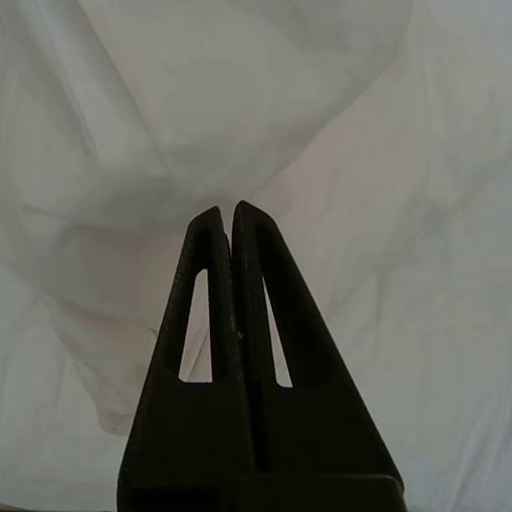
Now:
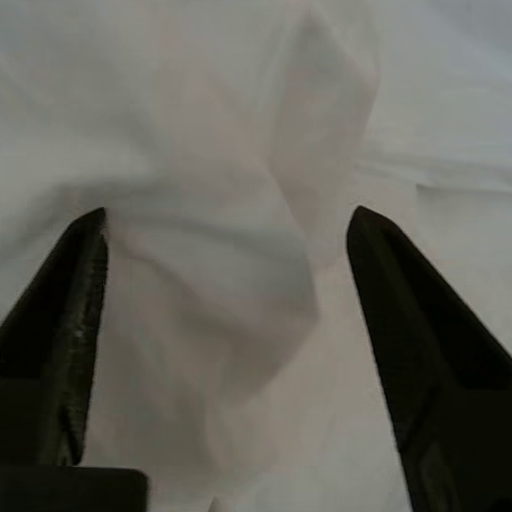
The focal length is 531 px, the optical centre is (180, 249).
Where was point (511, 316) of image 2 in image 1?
[505, 74]
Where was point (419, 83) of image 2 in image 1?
out of view
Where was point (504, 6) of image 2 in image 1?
out of view
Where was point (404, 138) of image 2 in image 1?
out of view
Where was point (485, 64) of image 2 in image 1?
out of view
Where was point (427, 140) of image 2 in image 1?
out of view
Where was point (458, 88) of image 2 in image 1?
out of view
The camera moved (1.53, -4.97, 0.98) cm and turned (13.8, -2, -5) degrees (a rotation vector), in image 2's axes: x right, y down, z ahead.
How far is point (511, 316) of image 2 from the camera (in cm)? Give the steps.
Match in image 1: (505, 74)
Lens distortion: small
Without the rotation = (505, 74) rotated by (-13.8, 2, 5) degrees = (525, 234)
Parallax in y = 234 − 316 = -82 px
Pixels from centre = 234 − 249 = -15 px
Depth = (focal length × move down − pixels from centre × move ahead) / parallax = (531 × (-4.97) − (-15) × 0.98) / (-82) = (-2639.07 − (-14.7)) / (-82) = -2624.37 / (-82) = 32.0 cm
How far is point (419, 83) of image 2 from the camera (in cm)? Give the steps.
Match in image 1: out of view, so can't triangulate
Estimated depth ≈ 36.7 cm
